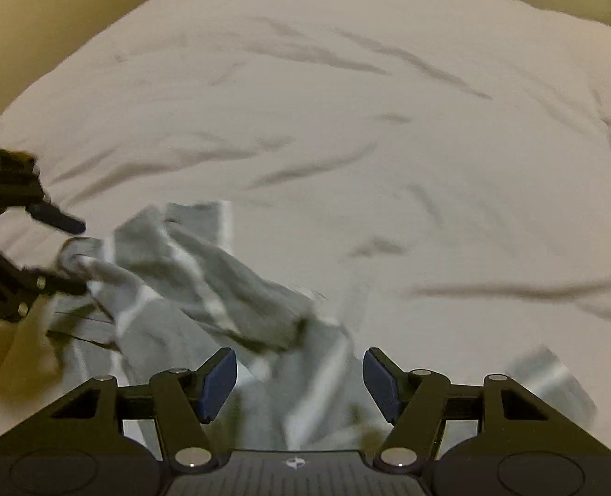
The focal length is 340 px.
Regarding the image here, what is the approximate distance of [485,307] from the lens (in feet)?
0.752

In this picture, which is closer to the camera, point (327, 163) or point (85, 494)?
point (85, 494)

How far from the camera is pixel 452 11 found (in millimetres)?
528

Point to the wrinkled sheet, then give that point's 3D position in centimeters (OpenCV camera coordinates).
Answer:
(346, 125), at (4.3, -13.0, 35.2)

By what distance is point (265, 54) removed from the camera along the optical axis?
0.450 m

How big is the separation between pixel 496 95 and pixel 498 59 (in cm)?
12.5

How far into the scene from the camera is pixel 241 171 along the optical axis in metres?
0.323

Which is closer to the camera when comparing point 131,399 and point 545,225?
point 131,399

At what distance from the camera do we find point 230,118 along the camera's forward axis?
37.1 centimetres

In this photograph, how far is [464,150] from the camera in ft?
1.068

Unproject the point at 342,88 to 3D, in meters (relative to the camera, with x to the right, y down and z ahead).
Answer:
(0.045, -0.195, 0.391)

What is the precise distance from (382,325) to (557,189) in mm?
252

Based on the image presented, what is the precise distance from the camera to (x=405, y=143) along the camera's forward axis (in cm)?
33.4

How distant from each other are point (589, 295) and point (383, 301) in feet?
0.627

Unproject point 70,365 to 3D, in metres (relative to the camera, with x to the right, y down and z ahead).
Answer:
(-0.173, 0.082, 0.203)

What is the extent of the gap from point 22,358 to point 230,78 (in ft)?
1.329

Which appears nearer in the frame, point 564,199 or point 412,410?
point 412,410

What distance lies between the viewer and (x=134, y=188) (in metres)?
0.322
